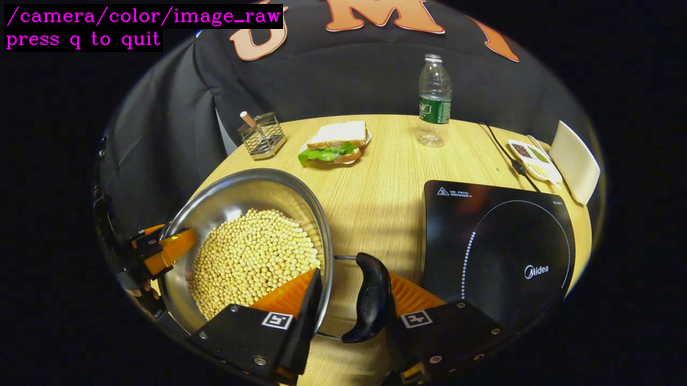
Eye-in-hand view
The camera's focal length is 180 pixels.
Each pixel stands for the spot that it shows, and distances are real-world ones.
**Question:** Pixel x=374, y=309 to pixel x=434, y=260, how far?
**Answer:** 2.8 inches

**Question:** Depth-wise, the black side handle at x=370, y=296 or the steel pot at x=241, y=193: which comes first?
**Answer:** the black side handle

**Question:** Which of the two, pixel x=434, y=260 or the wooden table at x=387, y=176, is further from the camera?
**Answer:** the wooden table at x=387, y=176

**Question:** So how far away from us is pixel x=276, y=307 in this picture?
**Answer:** 3.1 inches

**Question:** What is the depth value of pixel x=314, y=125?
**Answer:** 19.3 inches

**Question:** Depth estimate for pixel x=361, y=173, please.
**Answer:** 11.6 inches

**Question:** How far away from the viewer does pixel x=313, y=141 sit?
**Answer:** 12.1 inches

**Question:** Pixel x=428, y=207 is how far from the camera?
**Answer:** 6.4 inches

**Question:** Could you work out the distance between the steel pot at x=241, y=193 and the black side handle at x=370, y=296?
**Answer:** 9.1 inches

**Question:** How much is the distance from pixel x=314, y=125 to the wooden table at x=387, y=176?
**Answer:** 13.5 inches

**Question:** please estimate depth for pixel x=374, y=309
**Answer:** 3.4 inches

